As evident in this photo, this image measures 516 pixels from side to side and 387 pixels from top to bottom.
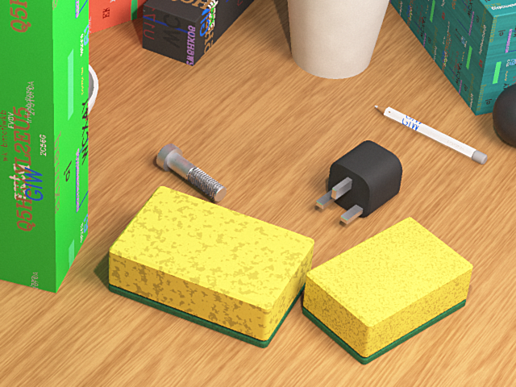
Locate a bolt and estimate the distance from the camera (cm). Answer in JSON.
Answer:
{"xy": [189, 172], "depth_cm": 124.0}

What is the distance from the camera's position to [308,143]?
1294mm

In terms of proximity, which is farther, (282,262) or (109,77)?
(109,77)

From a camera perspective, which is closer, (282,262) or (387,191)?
(282,262)

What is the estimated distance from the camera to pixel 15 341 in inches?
44.21

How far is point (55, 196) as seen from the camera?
110.3 cm

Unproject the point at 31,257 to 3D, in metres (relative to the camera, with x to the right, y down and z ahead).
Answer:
(-0.146, 0.041, 1.142)

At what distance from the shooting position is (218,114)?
131.2 cm

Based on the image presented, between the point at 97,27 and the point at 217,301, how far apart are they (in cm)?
33.7

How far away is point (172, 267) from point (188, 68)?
265 millimetres

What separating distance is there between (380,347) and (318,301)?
49 millimetres

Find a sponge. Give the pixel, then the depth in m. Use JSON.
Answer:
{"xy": [386, 289], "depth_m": 1.127}

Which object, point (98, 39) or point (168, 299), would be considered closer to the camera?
point (168, 299)

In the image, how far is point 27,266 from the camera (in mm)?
1148

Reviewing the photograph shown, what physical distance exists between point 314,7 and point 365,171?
0.16 metres

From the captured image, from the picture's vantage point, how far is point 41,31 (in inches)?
40.26

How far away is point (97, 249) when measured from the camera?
1.19 meters

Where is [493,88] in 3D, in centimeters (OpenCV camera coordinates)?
(17.5, -7.8, 131.8)

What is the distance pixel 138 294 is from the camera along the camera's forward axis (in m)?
1.15
